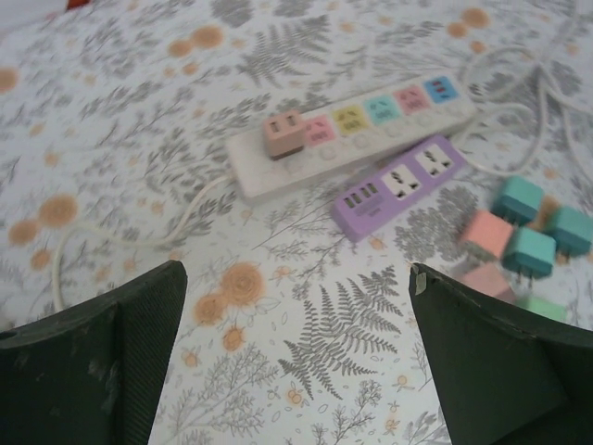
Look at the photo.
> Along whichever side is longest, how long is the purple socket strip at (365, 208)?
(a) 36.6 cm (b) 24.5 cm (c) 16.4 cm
(c) 16.4 cm
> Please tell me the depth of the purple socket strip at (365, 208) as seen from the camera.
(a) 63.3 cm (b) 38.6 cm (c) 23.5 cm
(b) 38.6 cm
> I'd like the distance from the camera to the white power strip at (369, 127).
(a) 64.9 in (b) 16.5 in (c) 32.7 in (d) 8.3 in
(b) 16.5 in
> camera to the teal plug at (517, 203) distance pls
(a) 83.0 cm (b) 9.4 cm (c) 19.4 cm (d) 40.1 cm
(d) 40.1 cm
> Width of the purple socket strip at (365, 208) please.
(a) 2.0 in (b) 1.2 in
(a) 2.0 in
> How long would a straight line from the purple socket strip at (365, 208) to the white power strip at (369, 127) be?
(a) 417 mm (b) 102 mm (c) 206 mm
(b) 102 mm
